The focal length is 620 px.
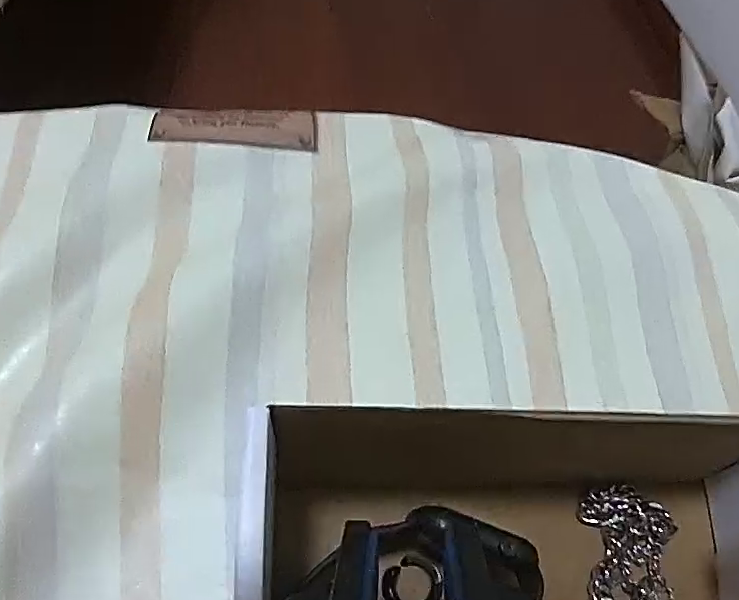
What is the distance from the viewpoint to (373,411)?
5.53 inches

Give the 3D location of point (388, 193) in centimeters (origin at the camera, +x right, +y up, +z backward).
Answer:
(0.8, 4.5, -25.6)

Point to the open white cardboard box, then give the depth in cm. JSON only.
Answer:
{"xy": [256, 550], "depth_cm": 11.8}

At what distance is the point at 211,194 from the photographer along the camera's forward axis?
9.52 inches

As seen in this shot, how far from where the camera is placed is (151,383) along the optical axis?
0.198 metres

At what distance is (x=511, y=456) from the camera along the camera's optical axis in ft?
0.558

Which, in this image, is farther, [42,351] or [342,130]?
[342,130]

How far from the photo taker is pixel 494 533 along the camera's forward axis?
0.164m

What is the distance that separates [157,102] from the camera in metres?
0.879

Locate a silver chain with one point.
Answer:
[632,570]

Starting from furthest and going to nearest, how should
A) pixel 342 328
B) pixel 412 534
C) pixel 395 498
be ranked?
pixel 342 328, pixel 395 498, pixel 412 534

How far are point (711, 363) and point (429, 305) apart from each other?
0.131 meters

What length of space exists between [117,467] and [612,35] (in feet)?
4.402

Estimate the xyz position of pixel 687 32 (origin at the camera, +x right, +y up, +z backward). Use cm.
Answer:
(67.1, 60.5, -112.1)

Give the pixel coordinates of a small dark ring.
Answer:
[411, 587]

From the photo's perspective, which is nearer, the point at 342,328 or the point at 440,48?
the point at 342,328

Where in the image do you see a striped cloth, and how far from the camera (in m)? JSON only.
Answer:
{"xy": [201, 300], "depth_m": 0.217}

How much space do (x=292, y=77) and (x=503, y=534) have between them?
90.7cm

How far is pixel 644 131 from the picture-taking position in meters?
1.040

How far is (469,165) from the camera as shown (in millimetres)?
273

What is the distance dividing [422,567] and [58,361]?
0.465 feet
